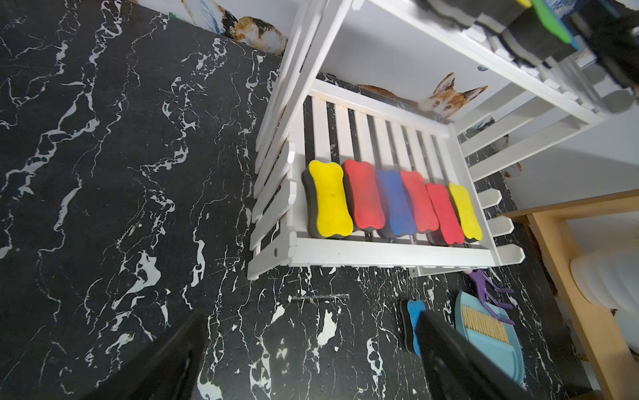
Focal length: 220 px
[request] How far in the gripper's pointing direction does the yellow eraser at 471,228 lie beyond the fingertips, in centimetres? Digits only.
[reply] 16.8
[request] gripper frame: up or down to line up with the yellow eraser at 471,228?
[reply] down
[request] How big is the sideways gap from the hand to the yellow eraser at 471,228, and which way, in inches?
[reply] right 7.8
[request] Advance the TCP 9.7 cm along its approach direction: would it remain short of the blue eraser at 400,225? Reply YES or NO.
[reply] YES
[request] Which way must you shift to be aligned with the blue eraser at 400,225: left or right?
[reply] right
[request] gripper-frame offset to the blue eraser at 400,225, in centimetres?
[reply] right 9.0, down 4.1 and forward 12.8
